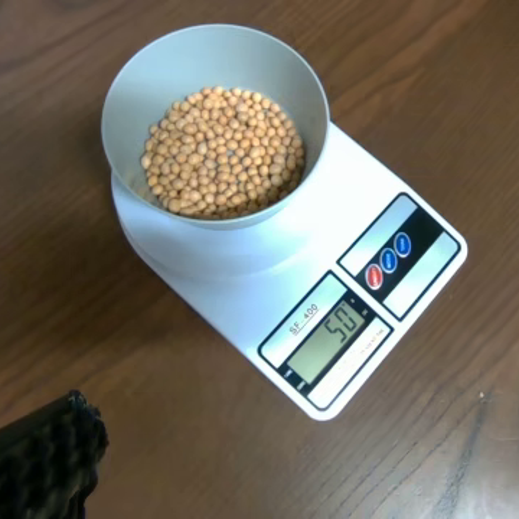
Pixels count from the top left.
What would the scale located at (313, 280) measure tip to tip? Round it.
Answer: It comes to about 22 cm.
The scale located at (313, 280): how wide? Round it.
Answer: Around 15 cm, I'd say.
Tell me the distance from the camera to the scale located at (313, 280). Round it.
Answer: Approximately 29 cm.
Taking depth into account, what's the distance between the scale located at (313, 280) and the bowl located at (227, 56)? Round it.
Answer: Around 14 cm.
